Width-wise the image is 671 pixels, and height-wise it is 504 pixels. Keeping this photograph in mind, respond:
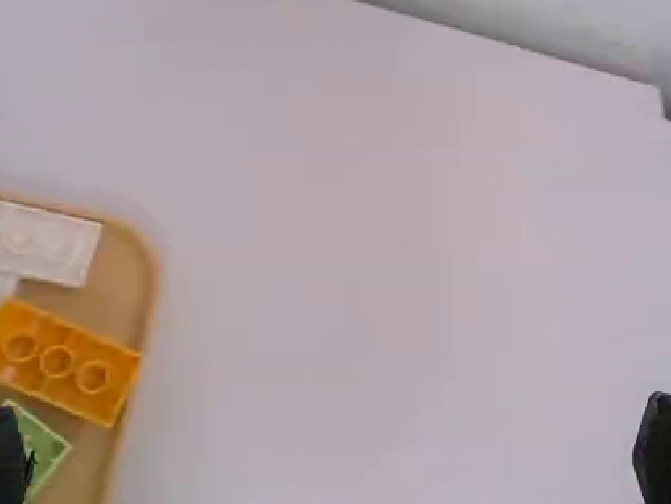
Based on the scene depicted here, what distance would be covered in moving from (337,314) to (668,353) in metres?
0.205

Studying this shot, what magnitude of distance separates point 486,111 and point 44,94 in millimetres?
267

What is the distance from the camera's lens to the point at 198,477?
28.6 centimetres

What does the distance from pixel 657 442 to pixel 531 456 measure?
0.260 metres

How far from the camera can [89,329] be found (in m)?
0.291

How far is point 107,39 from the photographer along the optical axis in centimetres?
34.9

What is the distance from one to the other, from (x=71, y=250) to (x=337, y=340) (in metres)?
0.136

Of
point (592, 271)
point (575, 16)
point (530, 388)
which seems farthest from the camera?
point (575, 16)

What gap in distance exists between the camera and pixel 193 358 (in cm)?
30.3

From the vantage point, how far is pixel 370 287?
1.119 feet

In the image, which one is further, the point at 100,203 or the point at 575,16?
the point at 575,16

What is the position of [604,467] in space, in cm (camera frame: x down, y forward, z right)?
(11.4, 34.2, 14.3)

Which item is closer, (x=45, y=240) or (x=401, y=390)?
(x=45, y=240)

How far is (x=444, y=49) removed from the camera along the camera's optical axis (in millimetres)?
416

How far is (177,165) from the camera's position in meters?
0.335

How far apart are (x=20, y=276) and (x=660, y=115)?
428 millimetres

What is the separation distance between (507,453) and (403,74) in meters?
0.231

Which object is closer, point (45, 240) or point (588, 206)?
point (45, 240)

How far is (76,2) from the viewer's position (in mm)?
352

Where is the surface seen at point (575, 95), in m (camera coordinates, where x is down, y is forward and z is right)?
(-0.109, 0.434, 0.168)

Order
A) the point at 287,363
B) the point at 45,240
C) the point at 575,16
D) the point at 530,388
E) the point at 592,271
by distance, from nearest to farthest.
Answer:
the point at 45,240 → the point at 287,363 → the point at 530,388 → the point at 592,271 → the point at 575,16

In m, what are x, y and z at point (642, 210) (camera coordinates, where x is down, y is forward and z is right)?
(-0.028, 0.413, 0.202)

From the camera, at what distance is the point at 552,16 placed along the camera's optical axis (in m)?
0.436
